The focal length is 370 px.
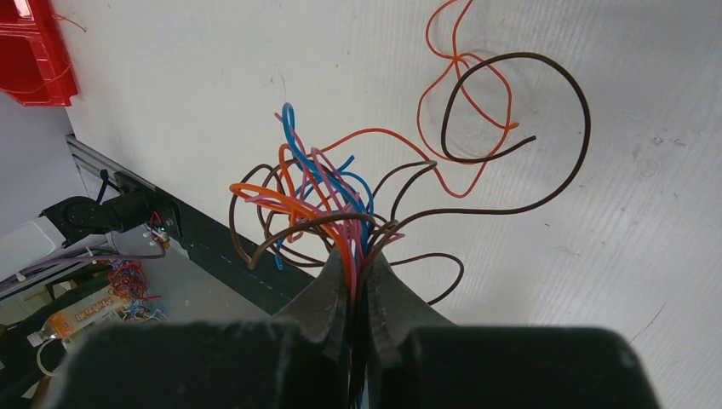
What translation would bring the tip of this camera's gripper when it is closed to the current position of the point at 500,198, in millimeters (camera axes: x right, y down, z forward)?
(109, -25, 135)

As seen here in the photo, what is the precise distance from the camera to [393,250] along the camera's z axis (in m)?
0.37

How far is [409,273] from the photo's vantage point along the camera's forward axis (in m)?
0.37

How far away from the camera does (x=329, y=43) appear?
0.32 metres

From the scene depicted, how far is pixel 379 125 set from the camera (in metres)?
0.32

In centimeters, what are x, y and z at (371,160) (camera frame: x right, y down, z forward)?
(0.9, -4.4, 34.1)

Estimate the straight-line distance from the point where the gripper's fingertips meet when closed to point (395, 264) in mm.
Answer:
232

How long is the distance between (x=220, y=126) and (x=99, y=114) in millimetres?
358

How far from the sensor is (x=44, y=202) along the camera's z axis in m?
0.82

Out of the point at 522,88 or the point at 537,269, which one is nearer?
the point at 522,88

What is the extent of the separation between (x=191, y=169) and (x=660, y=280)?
550 mm

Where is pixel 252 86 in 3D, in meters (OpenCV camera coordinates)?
(-0.117, -0.130, 0.392)

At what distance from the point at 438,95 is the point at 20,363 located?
116.1 centimetres

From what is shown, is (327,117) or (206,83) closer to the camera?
(327,117)

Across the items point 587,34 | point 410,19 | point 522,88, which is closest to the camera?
point 587,34

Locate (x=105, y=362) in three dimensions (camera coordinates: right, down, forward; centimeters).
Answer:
(-2.2, 1.3, 3.1)

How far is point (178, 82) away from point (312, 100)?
0.23 metres

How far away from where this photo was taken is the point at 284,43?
34.3cm

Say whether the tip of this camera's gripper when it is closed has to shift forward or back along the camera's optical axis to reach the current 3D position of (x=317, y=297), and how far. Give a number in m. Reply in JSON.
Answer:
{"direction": "back", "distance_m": 0.060}

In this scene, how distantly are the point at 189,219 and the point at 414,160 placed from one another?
17.72 inches

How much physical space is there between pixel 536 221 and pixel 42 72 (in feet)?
2.54

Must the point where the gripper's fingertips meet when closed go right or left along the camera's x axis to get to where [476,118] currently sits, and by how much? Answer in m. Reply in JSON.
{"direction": "right", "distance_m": 0.086}

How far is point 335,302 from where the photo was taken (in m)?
0.09

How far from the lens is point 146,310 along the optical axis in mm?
924

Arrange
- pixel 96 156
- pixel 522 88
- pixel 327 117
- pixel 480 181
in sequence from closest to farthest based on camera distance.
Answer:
pixel 522 88 → pixel 480 181 → pixel 327 117 → pixel 96 156

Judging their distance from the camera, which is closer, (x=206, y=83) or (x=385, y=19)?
(x=385, y=19)

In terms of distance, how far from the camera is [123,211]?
0.63 metres
